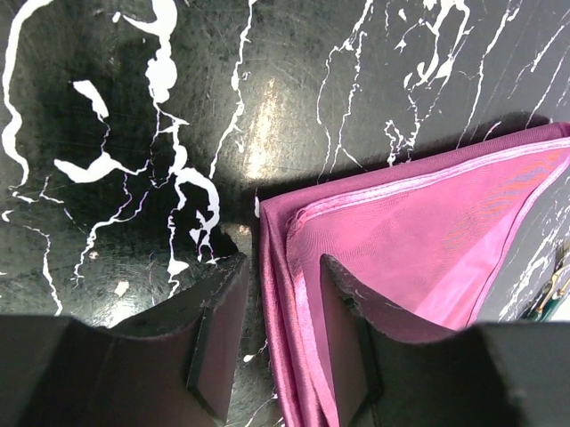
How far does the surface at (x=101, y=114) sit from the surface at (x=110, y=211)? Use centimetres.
Best guess: 3.1 centimetres.

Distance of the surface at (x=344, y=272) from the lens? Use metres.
Somewhere near 0.118 metres.

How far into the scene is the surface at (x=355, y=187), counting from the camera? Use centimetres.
Its depth is about 16.0 centimetres.

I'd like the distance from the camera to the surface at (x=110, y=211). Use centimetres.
The depth is 11.2 centimetres.

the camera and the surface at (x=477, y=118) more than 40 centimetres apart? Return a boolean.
false

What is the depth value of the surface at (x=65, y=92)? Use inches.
That's 3.5 inches.

